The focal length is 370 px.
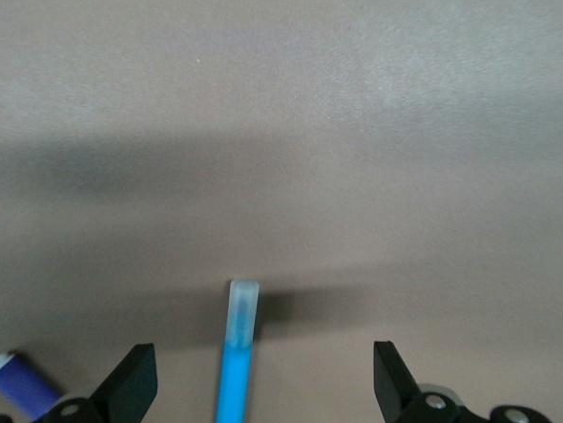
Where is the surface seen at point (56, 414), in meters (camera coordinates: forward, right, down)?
(0.101, -0.062, 0.056)

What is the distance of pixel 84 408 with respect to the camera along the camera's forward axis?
0.344 ft

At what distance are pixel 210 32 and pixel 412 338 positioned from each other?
0.636 ft

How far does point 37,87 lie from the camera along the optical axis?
0.175 meters

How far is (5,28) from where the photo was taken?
0.555 feet

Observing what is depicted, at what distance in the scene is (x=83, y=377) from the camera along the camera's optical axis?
212 mm

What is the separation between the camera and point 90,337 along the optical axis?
20.6 centimetres

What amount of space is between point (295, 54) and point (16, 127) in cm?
13.8

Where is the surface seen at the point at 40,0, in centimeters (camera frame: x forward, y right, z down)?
(16.7, -10.8, -9.4)

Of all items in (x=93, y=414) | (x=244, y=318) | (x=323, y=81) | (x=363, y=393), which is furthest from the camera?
(x=363, y=393)

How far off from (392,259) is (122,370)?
0.139 metres

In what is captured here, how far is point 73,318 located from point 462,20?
0.823 feet

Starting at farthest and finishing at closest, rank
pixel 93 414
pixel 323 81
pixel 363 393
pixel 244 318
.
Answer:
pixel 363 393 > pixel 244 318 > pixel 323 81 > pixel 93 414

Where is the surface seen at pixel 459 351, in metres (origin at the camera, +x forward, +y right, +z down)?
(0.213, 0.105, 0.083)

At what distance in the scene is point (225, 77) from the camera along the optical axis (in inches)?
6.92

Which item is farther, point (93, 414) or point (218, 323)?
point (218, 323)

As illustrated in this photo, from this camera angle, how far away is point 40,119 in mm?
179

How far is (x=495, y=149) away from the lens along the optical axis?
18.6 cm

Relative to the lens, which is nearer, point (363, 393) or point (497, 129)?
point (497, 129)

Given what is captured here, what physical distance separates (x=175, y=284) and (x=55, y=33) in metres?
0.132

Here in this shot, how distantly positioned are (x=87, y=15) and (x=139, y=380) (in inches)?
6.23

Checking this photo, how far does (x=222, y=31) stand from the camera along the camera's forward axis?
171mm
